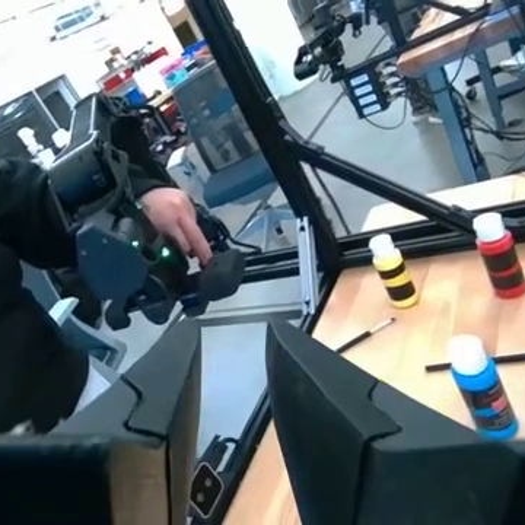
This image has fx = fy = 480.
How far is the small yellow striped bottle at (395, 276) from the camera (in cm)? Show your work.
Physical span ≈ 10.5 cm
Edges: (376, 235), (409, 307)
Apparent span = √((409 - 376)² + (307 - 235)²) = 79 px
Depth = focal length · physical span / apparent span = 480 · 10.5 / 79 = 63.8 cm
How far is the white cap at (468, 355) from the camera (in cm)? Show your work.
Physical span ≈ 3.1 cm
Edges: (468, 336), (468, 374)
Apparent span = 374 - 336 = 38 px
Depth = focal length · physical span / apparent span = 480 · 3.1 / 38 = 39.2 cm
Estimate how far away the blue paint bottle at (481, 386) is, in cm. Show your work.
Physical span ≈ 3.1 cm
Edges: (463, 395), (499, 379)
Apparent span = √((499 - 463)² + (395 - 379)²) = 39 px
Depth = focal length · physical span / apparent span = 480 · 3.1 / 39 = 38.2 cm
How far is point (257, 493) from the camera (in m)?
0.501
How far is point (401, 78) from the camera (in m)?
1.841
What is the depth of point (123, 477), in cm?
3.9
